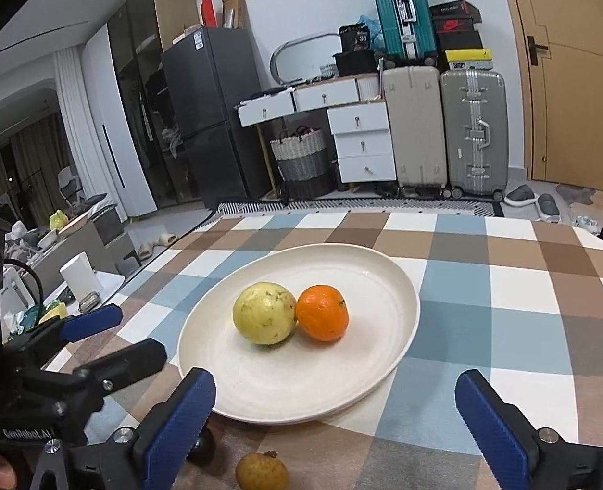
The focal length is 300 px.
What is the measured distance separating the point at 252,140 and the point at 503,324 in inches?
97.71

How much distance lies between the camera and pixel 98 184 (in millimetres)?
2811

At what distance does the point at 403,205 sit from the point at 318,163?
0.757m

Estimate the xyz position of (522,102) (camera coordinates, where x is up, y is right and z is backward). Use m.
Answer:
(1.290, 1.735, -1.725)

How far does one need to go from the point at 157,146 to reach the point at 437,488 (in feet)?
10.930

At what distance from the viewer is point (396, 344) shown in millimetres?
170

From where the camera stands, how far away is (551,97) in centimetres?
155.0

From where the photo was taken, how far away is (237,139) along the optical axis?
226.2 centimetres

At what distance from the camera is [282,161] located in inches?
89.38

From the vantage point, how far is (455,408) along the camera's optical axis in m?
0.126

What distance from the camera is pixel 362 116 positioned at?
190.9 cm

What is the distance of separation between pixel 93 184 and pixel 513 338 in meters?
3.740

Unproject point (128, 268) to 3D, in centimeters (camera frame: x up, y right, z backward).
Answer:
(-9.9, -104.3, -155.4)

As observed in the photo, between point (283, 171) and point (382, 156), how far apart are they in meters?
0.774

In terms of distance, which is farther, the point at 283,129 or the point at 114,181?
the point at 114,181

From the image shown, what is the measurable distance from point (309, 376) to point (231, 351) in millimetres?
70

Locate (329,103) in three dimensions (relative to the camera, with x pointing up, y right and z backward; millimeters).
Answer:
(1025, 173, -1949)

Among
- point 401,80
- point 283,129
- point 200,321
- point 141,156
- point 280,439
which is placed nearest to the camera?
point 280,439

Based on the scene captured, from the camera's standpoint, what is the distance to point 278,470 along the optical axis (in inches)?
4.22

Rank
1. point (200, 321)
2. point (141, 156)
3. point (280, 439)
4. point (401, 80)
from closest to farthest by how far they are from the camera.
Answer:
point (280, 439), point (200, 321), point (401, 80), point (141, 156)

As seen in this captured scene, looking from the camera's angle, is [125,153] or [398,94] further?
[125,153]

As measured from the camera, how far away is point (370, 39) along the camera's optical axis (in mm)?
1662

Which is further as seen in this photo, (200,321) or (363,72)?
(363,72)
